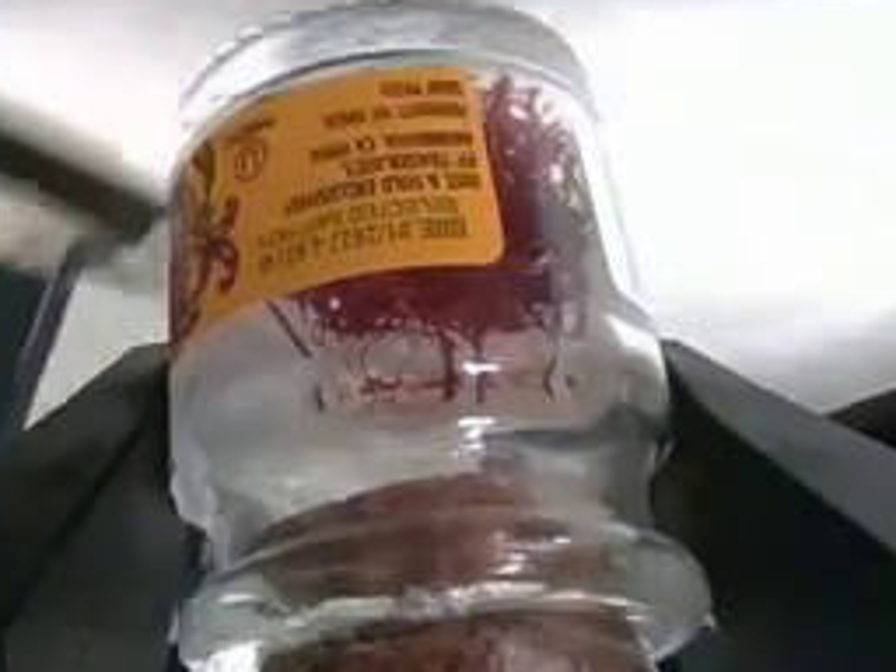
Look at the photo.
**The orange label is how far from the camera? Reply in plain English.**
Close to 0.088 m.

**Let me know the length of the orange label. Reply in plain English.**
Maybe 0.027 m.

